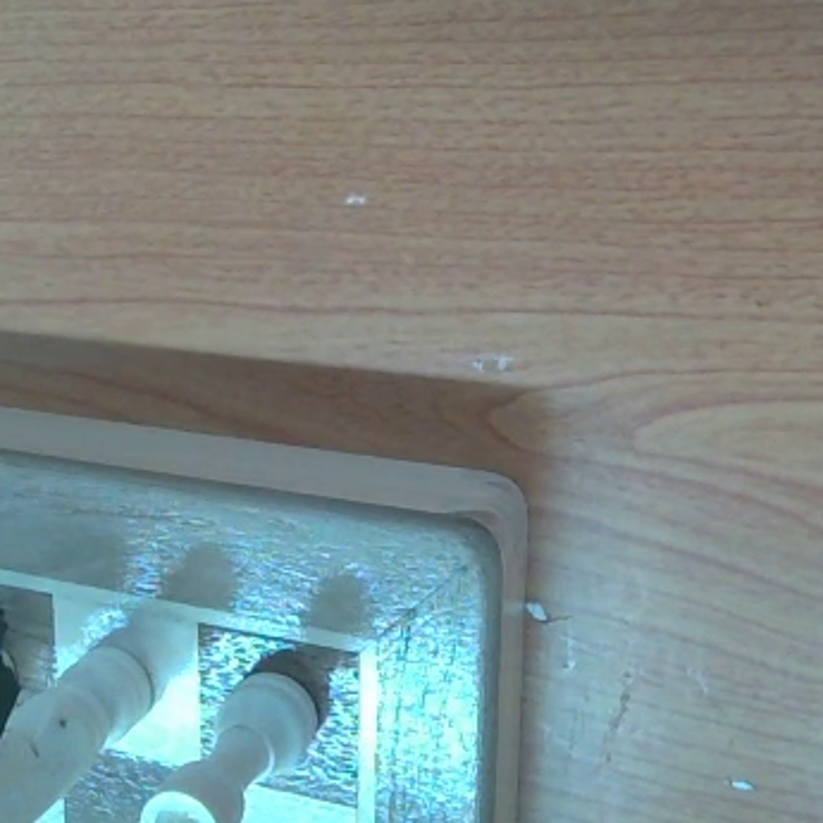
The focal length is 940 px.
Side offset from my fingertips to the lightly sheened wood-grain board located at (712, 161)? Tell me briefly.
Close to 41 millimetres to the right.
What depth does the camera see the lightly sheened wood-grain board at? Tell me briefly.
152 millimetres.
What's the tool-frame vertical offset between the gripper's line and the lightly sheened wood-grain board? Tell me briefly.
I'd say 25 millimetres up.
